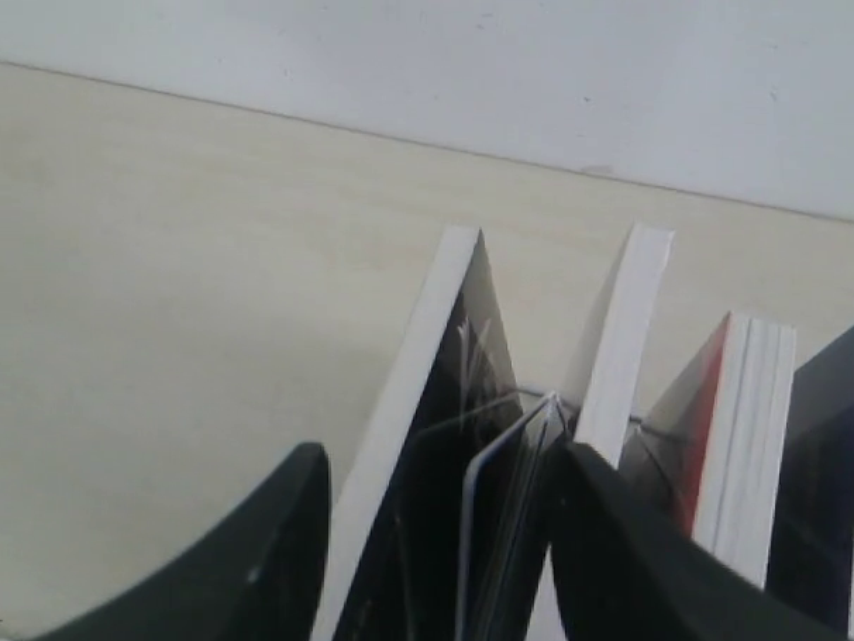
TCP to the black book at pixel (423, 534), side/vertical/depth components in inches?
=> 0.2 in left, 2.4 in down and 2.6 in forward
